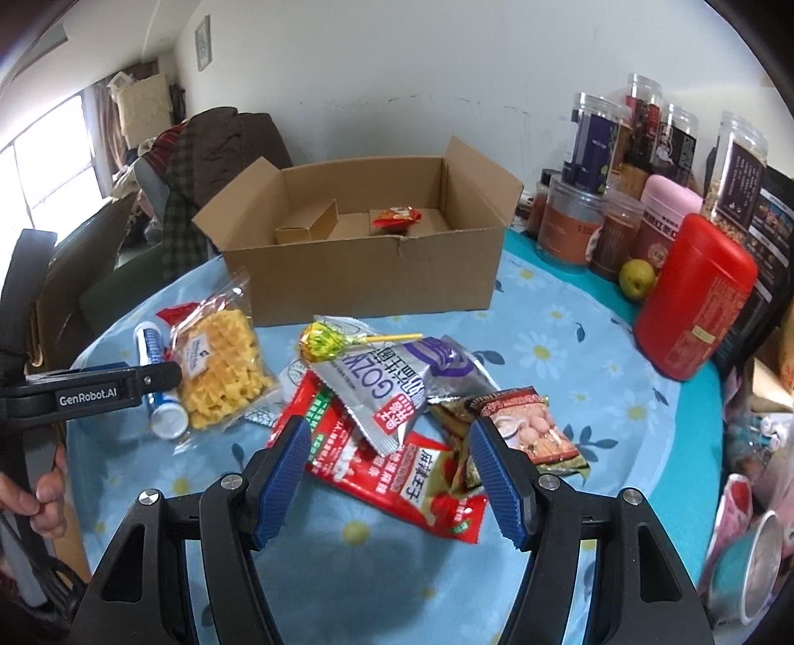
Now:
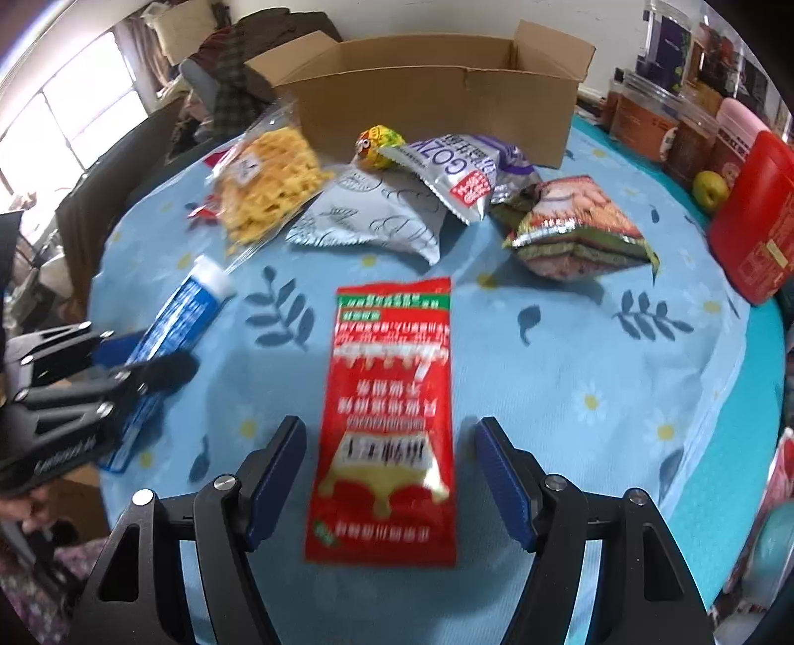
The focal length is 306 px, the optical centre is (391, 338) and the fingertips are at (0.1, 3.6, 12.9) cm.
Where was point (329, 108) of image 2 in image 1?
[275, 276]
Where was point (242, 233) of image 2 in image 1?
[191, 419]
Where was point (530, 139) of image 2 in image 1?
[461, 291]
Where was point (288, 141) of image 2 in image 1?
[235, 332]
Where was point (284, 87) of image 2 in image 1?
[230, 253]
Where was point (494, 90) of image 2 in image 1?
[425, 253]
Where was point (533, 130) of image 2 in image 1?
[464, 281]
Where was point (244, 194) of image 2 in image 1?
[193, 384]
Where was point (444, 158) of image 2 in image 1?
[373, 378]
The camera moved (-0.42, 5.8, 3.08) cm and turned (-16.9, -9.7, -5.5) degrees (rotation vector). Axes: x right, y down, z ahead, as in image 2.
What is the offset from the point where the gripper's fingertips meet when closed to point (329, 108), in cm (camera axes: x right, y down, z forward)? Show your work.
Match in image 1: (275, 276)
Lens distortion: too large to triangulate
Estimated depth ≈ 17.9 cm
Right of the camera ≈ -4.6 cm
Down from the camera ≈ -17.3 cm
From the fingertips = (right, down, depth) - fingertips = (-4.6, -17.3, 17.9) - (0.1, 3.6, 12.9) = (-4.7, -20.9, 5.0) cm
Between the fingers? no
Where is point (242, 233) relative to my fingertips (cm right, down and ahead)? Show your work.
Match in image 1: (191, 419)
Lens distortion: too large to triangulate
Estimated depth ≈ 17.7 cm
Right of the camera ≈ -9.9 cm
Down from the camera ≈ -7.0 cm
From the fingertips = (right, down, depth) - fingertips = (-9.9, -7.0, 17.7) - (0.1, 3.6, 12.9) = (-10.0, -10.6, 4.8) cm
Between the fingers? no
